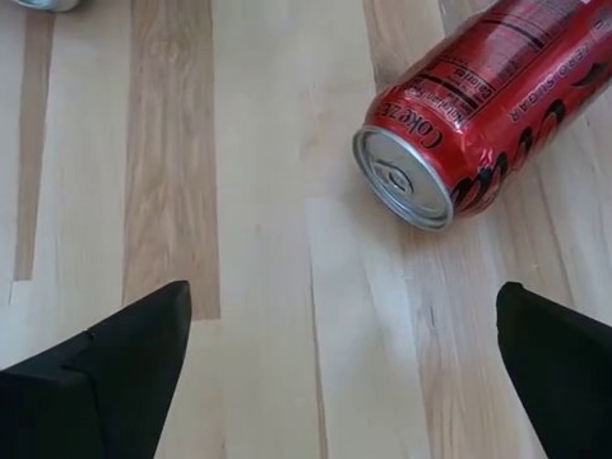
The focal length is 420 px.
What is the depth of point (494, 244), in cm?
19.7
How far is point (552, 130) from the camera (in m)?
0.16
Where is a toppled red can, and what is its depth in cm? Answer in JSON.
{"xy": [495, 109], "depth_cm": 14.7}
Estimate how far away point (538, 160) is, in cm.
20.9
